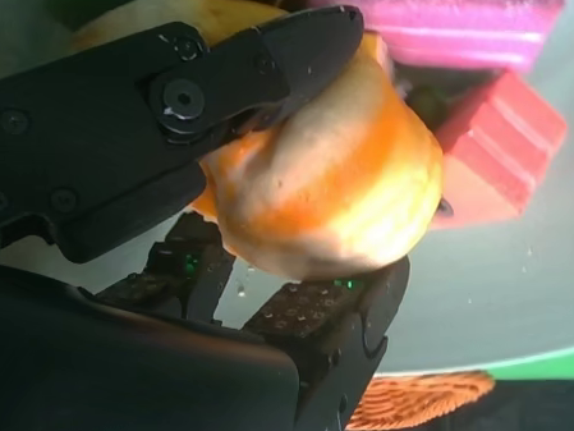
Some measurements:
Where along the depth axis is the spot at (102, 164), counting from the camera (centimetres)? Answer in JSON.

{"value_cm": 7.3}

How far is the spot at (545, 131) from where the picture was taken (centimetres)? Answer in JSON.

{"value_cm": 15.8}

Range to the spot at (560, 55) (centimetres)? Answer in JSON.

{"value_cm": 17.0}

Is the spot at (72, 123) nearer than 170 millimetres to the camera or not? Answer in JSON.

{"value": true}

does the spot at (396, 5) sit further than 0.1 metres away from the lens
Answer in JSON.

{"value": true}

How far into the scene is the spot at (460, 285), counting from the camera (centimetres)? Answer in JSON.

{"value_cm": 20.7}

